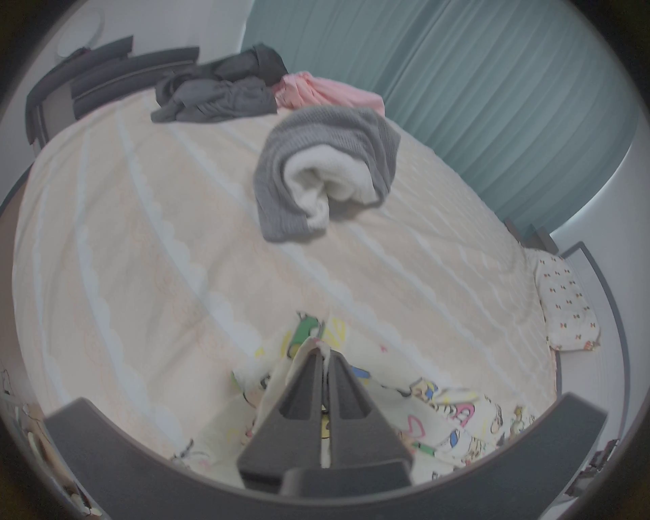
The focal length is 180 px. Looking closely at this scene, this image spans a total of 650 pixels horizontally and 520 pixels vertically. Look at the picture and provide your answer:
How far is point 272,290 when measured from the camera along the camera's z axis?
0.128 meters

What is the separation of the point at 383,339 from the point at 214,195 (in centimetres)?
20.6

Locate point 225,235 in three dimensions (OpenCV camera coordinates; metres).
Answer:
(-0.083, -0.020, 0.135)

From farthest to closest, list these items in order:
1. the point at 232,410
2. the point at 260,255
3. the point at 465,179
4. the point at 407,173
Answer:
the point at 465,179 > the point at 407,173 > the point at 260,255 > the point at 232,410

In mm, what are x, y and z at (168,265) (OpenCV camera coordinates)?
(-116, 4, 105)

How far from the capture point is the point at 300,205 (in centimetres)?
13.8

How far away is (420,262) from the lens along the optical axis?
8.25 inches

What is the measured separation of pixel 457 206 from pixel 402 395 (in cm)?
53.5

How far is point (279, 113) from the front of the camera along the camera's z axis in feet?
1.031

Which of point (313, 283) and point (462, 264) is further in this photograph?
point (462, 264)

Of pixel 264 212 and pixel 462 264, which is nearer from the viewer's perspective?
pixel 264 212

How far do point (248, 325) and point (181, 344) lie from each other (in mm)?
47

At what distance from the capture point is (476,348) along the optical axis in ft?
0.559

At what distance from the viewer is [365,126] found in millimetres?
144

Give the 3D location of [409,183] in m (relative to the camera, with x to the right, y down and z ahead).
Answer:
(0.186, -0.167, 0.342)

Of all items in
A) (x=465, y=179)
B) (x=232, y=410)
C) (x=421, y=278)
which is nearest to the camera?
(x=232, y=410)

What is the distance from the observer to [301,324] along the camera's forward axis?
0.122 metres

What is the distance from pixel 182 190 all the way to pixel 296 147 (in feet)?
0.406

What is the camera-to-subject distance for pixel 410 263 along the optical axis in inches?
7.90

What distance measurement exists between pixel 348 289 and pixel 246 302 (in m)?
0.085

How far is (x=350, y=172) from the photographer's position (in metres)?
0.134

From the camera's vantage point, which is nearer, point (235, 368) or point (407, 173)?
point (235, 368)

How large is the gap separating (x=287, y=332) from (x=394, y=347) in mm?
93
